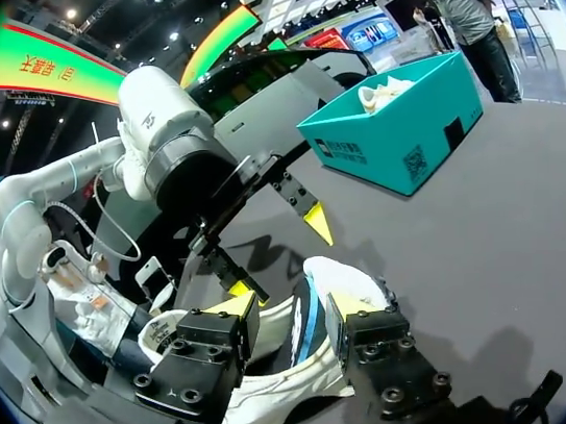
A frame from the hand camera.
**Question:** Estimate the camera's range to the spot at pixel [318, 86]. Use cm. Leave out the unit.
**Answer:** 69.5

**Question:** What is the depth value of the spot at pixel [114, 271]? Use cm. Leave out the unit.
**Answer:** 240.9

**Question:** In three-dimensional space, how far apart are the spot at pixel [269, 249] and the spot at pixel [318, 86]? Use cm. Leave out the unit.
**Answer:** 59.4

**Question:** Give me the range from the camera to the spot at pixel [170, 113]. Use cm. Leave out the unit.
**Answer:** 20.5

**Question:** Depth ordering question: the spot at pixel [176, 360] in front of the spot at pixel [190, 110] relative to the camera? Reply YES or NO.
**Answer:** YES

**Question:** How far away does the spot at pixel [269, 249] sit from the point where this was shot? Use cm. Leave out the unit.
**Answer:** 47.1

